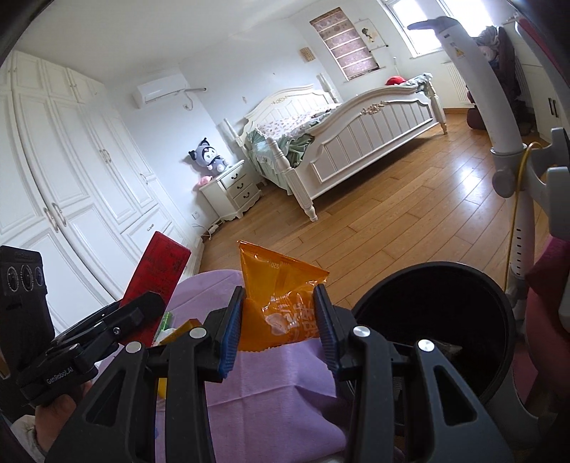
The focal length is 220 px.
Q: Range to the black trash bin located at (445, 321)? Answer in a sentence.
A: The camera depth at the black trash bin located at (445, 321) is 31.8 centimetres.
Q: Does the orange snack bag lie beyond 20 centimetres of the camera?
A: No
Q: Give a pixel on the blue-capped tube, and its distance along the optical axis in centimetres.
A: I can't spot any blue-capped tube.
